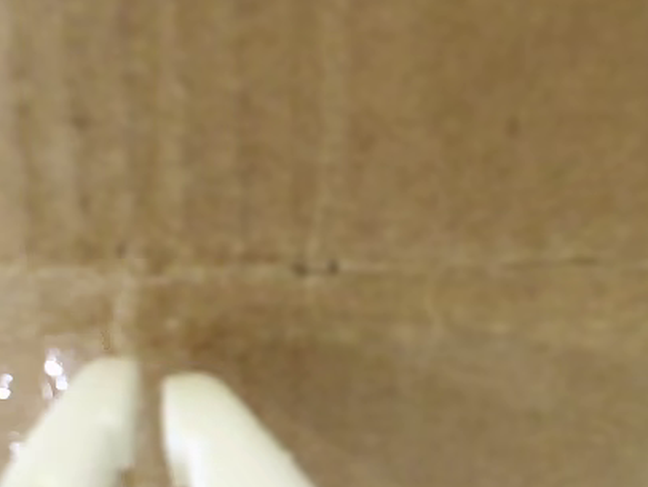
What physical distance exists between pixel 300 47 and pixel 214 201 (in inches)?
0.51

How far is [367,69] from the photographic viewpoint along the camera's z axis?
0.301 ft

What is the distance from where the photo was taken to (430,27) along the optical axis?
0.090 meters

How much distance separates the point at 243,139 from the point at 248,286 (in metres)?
0.011

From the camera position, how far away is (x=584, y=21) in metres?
0.090

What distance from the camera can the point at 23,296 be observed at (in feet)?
0.327

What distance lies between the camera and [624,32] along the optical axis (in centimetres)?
9.0

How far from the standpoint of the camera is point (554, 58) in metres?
0.091

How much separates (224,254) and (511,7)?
0.027 meters

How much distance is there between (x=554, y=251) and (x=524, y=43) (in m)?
0.016

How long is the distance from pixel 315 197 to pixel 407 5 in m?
0.015

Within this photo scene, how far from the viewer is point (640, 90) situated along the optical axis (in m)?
0.092

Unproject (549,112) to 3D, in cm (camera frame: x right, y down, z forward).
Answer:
(1.5, -0.9, 9.3)

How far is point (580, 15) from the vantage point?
9.0 cm

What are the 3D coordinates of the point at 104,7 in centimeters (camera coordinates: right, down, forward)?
(-1.4, -1.6, 9.0)

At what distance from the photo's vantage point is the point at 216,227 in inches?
3.83

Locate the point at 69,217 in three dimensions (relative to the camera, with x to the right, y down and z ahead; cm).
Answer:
(-1.8, -0.2, 9.7)
